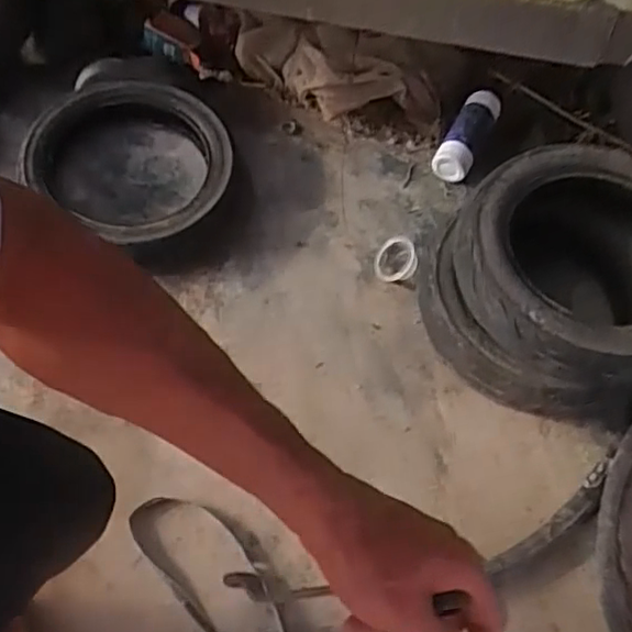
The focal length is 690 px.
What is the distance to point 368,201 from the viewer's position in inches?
47.30

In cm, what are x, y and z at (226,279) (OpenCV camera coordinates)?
(-14.5, -5.7, 111.7)

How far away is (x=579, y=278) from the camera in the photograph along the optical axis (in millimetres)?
1134

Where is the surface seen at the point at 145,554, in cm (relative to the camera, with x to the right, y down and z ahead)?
(-22.7, 31.7, 88.1)

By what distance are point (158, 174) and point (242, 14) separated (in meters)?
0.320

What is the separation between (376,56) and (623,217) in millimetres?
490

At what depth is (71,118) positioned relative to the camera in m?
1.185

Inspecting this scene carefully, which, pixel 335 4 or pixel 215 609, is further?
pixel 335 4

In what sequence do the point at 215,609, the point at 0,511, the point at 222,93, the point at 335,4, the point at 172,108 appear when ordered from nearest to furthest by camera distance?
1. the point at 0,511
2. the point at 215,609
3. the point at 335,4
4. the point at 172,108
5. the point at 222,93

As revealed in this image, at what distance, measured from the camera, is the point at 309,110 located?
51.66 inches

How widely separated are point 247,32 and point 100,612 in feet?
3.327

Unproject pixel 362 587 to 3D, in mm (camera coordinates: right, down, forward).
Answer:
(25, 147, 363)

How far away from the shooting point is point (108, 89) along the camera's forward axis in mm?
1197

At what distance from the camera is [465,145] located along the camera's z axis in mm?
1215

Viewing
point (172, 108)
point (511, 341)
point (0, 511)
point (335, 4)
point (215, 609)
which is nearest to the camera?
point (0, 511)

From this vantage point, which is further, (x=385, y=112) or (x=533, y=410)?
(x=385, y=112)

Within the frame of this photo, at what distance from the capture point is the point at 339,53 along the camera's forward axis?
123.1 cm

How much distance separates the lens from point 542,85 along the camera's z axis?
4.387ft

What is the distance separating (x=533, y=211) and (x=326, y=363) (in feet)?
1.281

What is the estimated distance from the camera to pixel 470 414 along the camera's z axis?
1.031 m

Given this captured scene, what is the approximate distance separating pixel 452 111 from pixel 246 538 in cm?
82.9

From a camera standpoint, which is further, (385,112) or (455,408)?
(385,112)

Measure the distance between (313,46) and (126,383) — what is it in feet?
3.323
